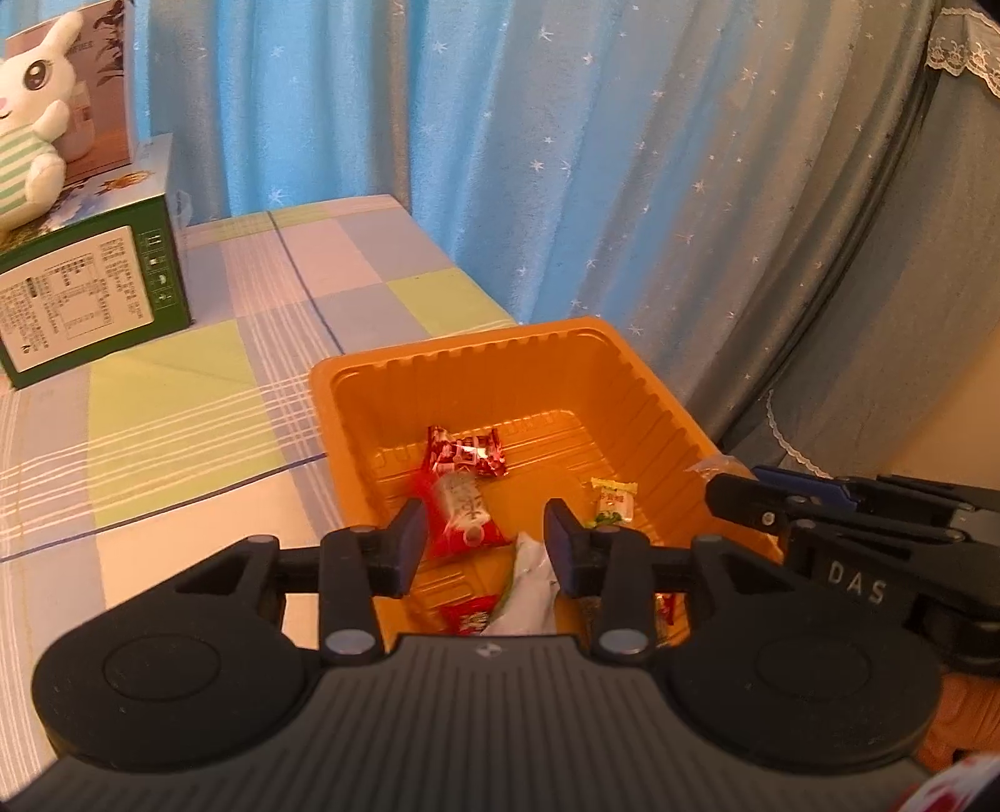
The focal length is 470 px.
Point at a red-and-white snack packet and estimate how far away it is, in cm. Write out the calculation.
Pixel: (477, 452)
Edges: (426, 450), (503, 452)
Span in the image = sqrt((503 - 426)^2 + (452 - 450)^2) = 77 px
Physical span ≈ 5.0 cm
Depth = focal length * physical span / span in the image = 470 * 5.0 / 77 = 30.5 cm
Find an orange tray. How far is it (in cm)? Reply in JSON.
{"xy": [574, 404], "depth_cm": 35.7}
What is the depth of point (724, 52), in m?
0.562
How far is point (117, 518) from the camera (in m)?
0.226
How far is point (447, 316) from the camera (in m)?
0.422
